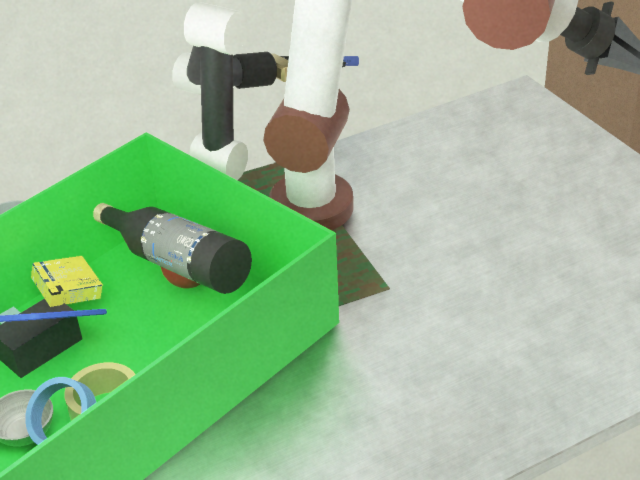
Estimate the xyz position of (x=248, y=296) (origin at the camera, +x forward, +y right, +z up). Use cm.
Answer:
(141.0, -9.2, -7.3)

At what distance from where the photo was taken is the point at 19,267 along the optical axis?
5.344 feet

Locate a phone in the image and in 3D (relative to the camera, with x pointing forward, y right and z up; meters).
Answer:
[52, 315], at (1.418, -0.347, -0.098)

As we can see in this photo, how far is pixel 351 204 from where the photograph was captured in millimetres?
1792

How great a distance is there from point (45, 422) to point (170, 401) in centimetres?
18.3

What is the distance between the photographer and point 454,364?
1539mm

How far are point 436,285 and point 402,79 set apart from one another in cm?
232.1

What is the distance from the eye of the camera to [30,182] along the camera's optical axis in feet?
11.475

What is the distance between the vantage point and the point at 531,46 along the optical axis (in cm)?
404.3

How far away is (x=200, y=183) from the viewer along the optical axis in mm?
1674

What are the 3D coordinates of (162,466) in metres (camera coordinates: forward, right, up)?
(1.418, -0.205, -0.294)

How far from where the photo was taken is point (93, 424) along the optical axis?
4.198 feet

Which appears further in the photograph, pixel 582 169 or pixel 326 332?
pixel 582 169

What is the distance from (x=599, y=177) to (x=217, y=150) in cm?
66.2

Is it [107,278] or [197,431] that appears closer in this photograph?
[197,431]

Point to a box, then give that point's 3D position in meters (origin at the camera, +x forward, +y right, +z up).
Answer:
(66, 281), at (1.585, -0.368, -0.060)

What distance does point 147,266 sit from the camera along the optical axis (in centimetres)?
172.5

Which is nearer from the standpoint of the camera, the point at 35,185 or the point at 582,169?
the point at 582,169

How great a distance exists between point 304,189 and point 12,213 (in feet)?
1.497
